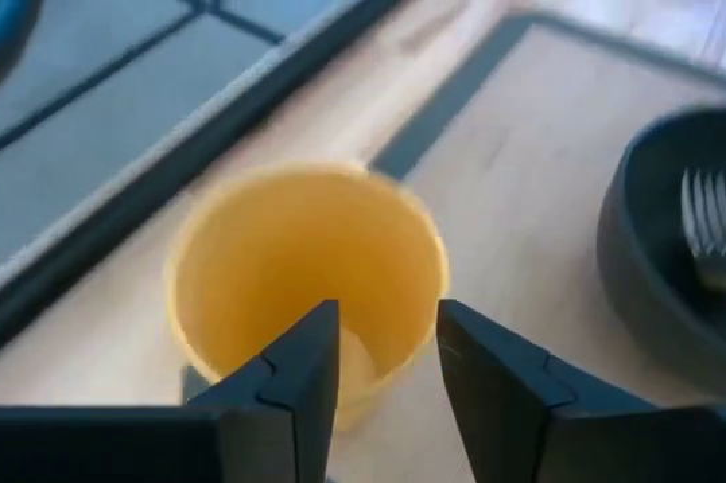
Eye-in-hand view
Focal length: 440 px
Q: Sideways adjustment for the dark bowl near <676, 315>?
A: right: 10.5 centimeters
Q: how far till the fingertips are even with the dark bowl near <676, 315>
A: approx. 3.9 centimeters
